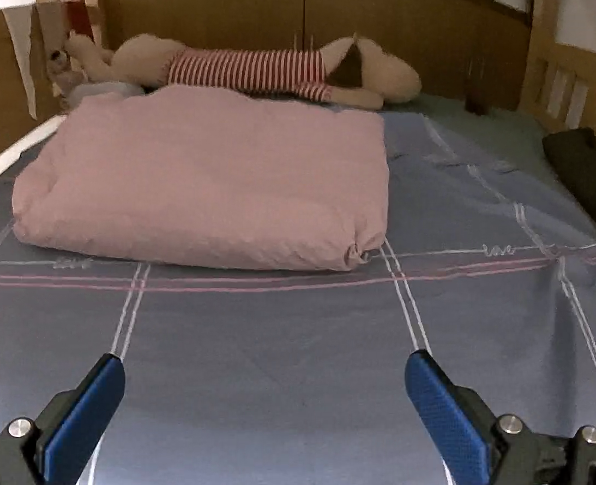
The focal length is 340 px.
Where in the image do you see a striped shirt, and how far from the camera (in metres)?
(250, 69), 0.981 metres

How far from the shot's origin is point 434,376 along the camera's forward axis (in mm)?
91

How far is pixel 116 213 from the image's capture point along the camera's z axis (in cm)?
35.0

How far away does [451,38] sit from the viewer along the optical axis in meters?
1.141

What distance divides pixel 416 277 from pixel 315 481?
0.272 metres

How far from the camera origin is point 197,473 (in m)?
0.216

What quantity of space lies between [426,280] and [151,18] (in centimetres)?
139.9

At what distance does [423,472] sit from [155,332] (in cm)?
29.4

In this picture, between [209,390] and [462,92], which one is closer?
[209,390]

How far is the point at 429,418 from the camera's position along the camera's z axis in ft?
0.293

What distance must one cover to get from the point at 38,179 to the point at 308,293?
413 mm

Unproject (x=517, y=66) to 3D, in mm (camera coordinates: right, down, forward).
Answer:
(1045, -828, 1174)

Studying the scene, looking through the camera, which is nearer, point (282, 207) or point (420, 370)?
point (420, 370)

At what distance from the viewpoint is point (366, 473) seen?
22.5 cm

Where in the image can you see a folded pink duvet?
[206,189]

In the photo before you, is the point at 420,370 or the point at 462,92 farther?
the point at 462,92

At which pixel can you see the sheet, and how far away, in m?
[272,424], 0.258 m

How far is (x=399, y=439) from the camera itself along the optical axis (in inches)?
9.77

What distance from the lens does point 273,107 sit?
50.6 centimetres

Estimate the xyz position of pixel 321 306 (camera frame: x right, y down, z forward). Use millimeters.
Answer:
(26, 70, 368)
